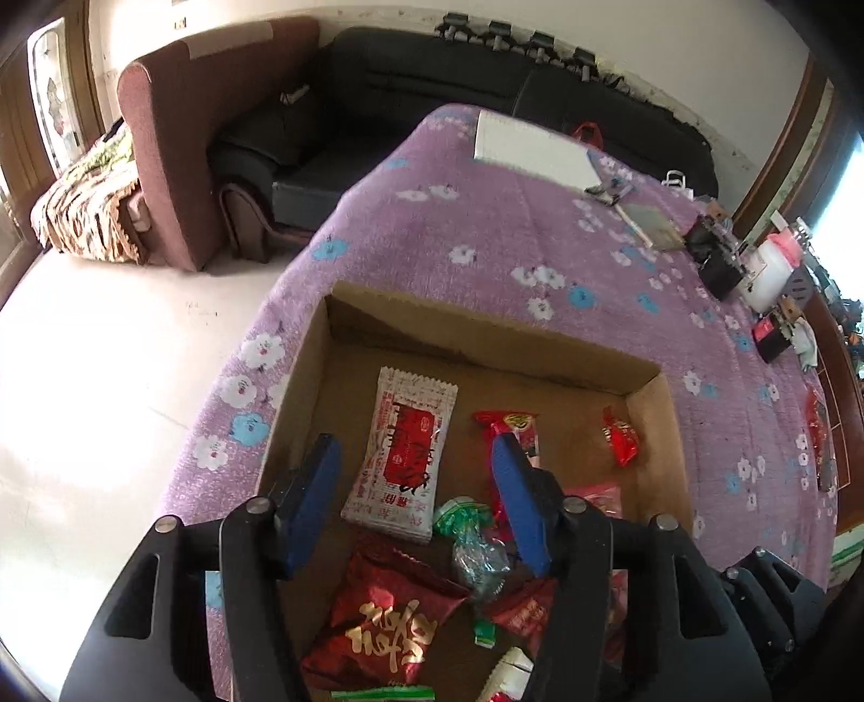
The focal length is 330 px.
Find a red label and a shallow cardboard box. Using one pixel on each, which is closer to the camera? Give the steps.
Red label: at (406, 464), depth ~ 13.5 cm
Shallow cardboard box: at (502, 364), depth ~ 17.6 cm
Comparison: 13.5 < 17.6
Closer to the camera: red label
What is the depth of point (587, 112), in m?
0.92
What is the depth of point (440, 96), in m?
1.00
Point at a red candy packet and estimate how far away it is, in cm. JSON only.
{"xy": [388, 610], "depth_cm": 9.6}
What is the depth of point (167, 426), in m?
0.81
